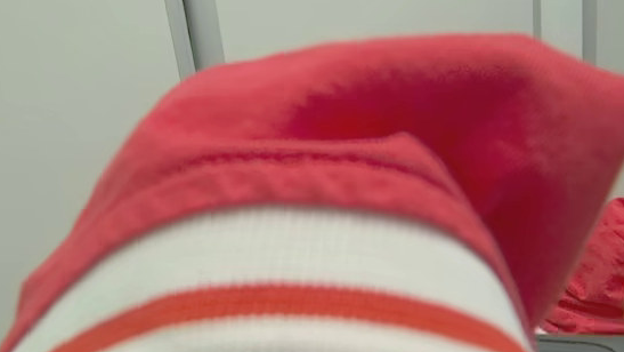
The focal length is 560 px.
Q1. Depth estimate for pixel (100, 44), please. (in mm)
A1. 589 mm

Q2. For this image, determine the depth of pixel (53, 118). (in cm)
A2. 55.5 cm

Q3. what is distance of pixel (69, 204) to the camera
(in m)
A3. 0.571 m

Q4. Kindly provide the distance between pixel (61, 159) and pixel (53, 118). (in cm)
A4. 4.3 cm

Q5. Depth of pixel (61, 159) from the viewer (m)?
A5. 0.563 m

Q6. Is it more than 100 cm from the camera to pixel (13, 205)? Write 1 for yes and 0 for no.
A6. 0

